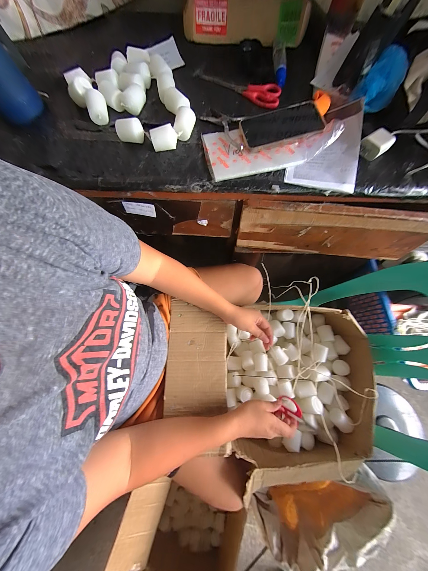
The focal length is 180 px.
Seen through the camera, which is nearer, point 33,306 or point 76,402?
point 33,306

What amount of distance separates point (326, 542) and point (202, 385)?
1.789 feet

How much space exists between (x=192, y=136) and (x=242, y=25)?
1.233 feet

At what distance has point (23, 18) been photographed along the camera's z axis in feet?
1.476

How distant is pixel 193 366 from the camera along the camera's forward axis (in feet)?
1.390

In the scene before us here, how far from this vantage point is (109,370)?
25.7 centimetres

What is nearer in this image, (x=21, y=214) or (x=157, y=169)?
(x=21, y=214)

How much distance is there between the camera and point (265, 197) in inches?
14.66

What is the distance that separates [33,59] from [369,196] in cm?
83.2

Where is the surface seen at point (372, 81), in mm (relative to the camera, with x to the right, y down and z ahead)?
(313, -402, 357)

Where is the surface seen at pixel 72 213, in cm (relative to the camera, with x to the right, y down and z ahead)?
(-15.3, -7.8, 19.5)

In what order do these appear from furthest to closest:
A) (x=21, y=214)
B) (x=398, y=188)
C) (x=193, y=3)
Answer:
(x=193, y=3)
(x=398, y=188)
(x=21, y=214)

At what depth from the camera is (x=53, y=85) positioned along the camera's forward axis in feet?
1.360

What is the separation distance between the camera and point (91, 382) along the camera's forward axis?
22.7cm

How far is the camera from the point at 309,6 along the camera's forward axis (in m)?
0.431

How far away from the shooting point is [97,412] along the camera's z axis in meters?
0.224

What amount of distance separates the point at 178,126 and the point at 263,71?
0.257 m

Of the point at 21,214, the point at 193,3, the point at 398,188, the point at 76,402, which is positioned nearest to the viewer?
the point at 21,214

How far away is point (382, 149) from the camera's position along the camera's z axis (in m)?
0.351

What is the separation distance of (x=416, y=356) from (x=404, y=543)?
1021 millimetres

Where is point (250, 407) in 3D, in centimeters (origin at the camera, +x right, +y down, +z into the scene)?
(7.4, 24.6, 36.4)

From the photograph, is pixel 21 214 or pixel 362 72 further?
pixel 362 72

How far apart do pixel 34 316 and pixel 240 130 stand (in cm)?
45.5
